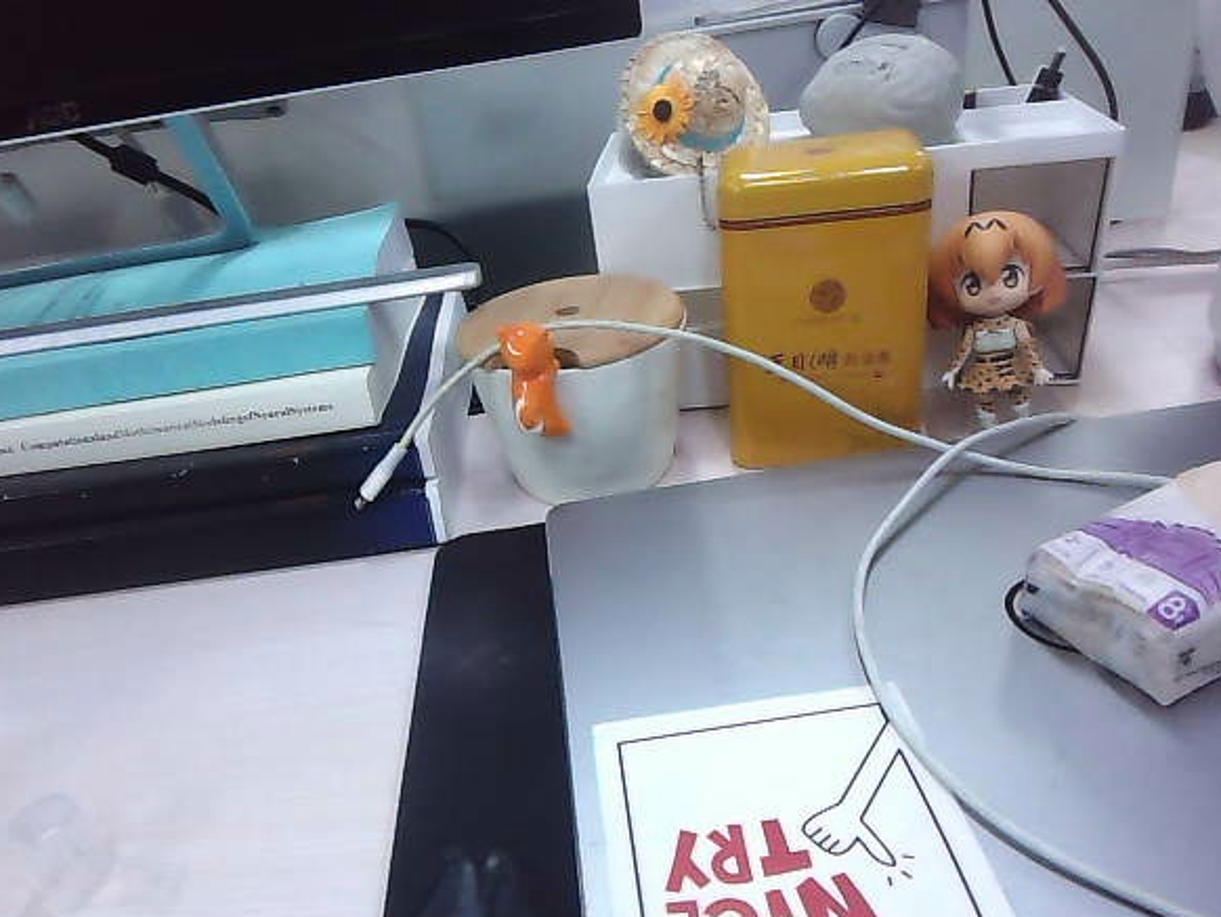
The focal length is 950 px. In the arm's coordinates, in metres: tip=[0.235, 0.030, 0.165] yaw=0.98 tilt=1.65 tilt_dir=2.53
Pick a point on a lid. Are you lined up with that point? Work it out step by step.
Lid: at (66, 846)
Where the gripper would land, going straight down: below the picture
Error right in the picture: about -0.181 m
Error up in the picture: about 0.155 m
Picture right, in the arm's axes = (cos(yaw), sin(yaw)) = (cos(0.98), sin(0.98)) = (0.557, 0.830)
Picture up, in the arm's axes = (-sin(yaw), cos(yaw)) = (-0.830, 0.557)
Move = error right * picture right + error up * picture up = -0.181 * (0.557, 0.830) + 0.155 * (-0.830, 0.557) = (-0.229, -0.064) m
New position = tip + move = (0.235, 0.030) + (-0.229, -0.064) = (0.006, -0.034) m
Length of the move = sqrt((-0.229)^2 + (-0.064)^2) = 0.238 m
Lined up (within 0.02 m)? 0.238 >= 0.02, so no
